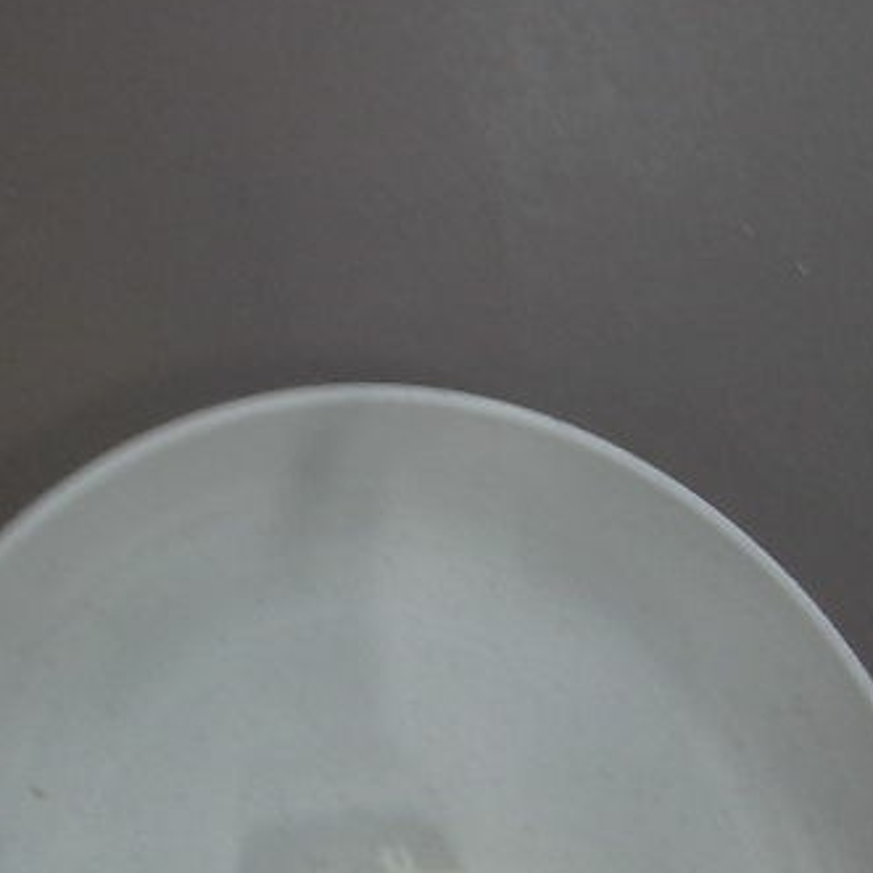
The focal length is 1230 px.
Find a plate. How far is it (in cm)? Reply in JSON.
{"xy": [333, 629], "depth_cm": 23.8}
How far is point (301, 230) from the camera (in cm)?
27.2
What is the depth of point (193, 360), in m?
0.260
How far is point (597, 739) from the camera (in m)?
0.237
